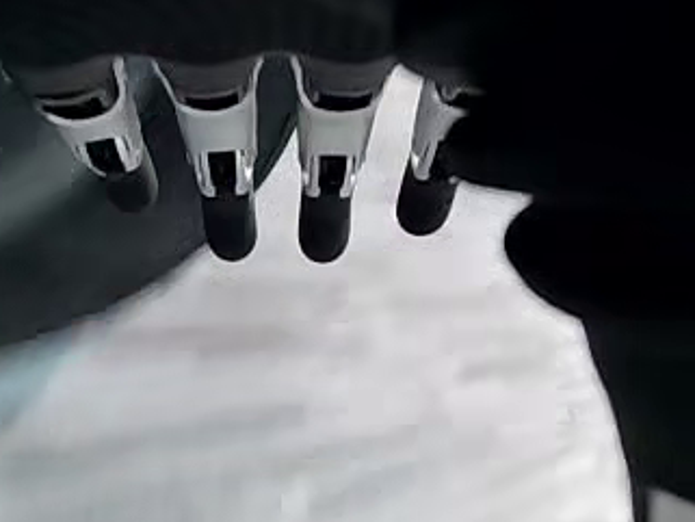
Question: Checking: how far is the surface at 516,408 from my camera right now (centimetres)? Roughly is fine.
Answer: 115 centimeters

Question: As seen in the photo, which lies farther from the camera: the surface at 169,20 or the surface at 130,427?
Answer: the surface at 130,427

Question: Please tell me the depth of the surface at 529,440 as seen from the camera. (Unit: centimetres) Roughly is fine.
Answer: 112 centimeters

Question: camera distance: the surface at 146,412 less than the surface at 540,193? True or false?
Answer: false

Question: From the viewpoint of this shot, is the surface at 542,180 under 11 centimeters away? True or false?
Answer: true

